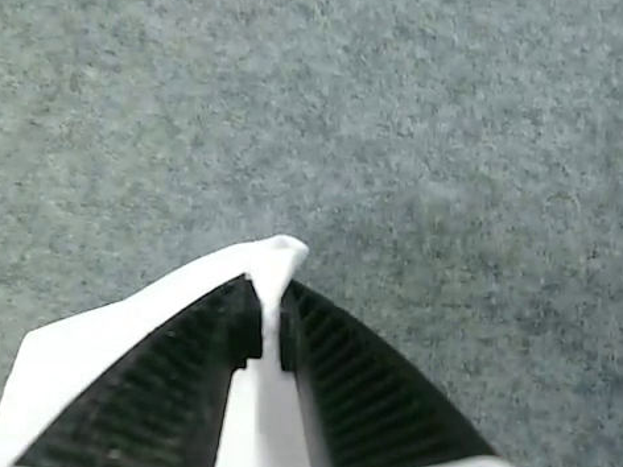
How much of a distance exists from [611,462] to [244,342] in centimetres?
14.2

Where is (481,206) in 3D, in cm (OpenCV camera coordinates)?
(6.2, -1.0, 21.9)

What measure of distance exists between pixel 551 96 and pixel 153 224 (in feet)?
0.511

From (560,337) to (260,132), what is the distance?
0.129 meters

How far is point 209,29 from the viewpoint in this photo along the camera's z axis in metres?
0.233

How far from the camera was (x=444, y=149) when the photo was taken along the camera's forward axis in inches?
8.82

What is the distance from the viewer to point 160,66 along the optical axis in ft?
0.753

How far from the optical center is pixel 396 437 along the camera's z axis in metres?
0.091

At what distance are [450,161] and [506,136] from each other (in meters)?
0.023

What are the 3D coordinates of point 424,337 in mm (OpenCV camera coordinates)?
(39, 36, 207)

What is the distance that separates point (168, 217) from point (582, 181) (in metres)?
0.151

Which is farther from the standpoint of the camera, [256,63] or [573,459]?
[256,63]

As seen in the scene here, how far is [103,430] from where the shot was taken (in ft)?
0.294

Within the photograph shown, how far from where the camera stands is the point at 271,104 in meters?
0.227

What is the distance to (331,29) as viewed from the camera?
0.235 meters

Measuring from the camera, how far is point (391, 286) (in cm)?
21.2

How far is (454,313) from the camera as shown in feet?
0.688

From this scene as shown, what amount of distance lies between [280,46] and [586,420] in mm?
172

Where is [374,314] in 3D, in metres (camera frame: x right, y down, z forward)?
(0.022, 0.028, 0.209)

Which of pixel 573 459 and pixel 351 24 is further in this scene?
pixel 351 24
